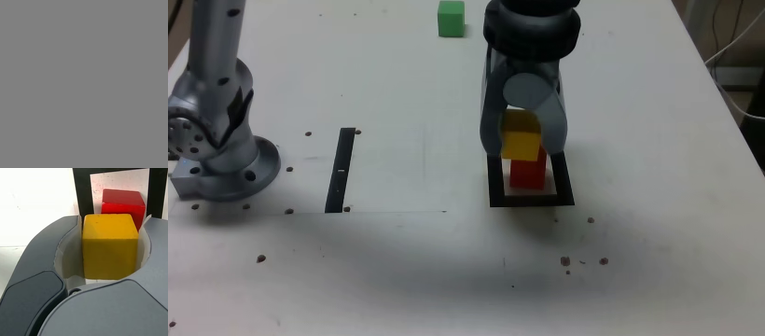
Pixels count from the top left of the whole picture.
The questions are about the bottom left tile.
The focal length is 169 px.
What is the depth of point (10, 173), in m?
0.191
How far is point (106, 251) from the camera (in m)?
0.115
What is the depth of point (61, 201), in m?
0.203
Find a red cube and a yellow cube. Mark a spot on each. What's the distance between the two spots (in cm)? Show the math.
Red cube: at (123, 206), depth ≈ 15.1 cm
Yellow cube: at (109, 245), depth ≈ 11.3 cm
Difference in the image plane ≈ 3.7 cm
Depth difference = 15.1 - 11.3 = 3.8 cm
Distance = sqrt(difference in the image plane^2 + depth difference^2) = sqrt(3.7^2 + 3.8^2) = 5.3 cm
